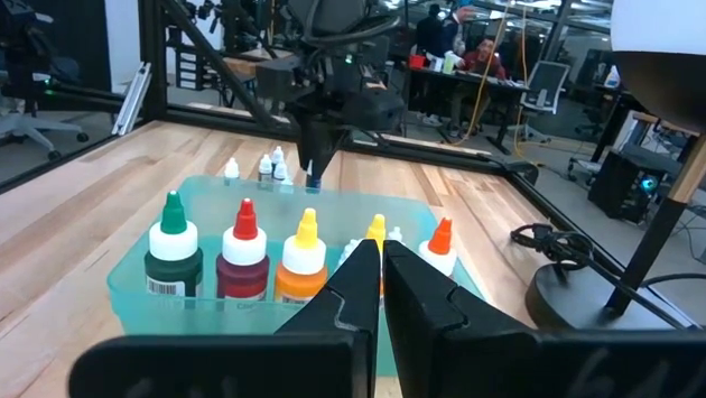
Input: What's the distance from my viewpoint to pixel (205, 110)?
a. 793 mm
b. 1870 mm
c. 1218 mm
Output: a.
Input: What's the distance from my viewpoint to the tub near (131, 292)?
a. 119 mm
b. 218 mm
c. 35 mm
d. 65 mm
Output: b.
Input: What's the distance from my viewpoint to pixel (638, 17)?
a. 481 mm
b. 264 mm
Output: b.
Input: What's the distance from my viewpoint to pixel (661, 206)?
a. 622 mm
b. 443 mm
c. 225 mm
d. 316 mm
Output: d.
